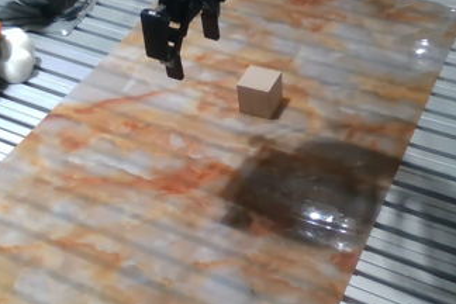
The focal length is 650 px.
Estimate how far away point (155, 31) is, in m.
0.730
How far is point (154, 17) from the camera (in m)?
0.718
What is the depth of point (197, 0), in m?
0.777
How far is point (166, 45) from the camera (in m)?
0.745
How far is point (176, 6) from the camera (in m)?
0.742
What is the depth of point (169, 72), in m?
0.793
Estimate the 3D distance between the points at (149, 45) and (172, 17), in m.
0.044
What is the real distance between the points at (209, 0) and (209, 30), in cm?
6.4
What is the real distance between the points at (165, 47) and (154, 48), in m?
0.019
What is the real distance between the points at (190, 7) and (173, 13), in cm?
2.3
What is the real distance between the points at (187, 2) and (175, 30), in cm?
3.6
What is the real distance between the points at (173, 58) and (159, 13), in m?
0.071
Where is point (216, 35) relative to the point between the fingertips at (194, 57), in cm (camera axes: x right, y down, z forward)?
2.5, -3.1, 1.8
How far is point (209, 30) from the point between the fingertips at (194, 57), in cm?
4.5
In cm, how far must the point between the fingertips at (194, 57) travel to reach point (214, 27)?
4.8
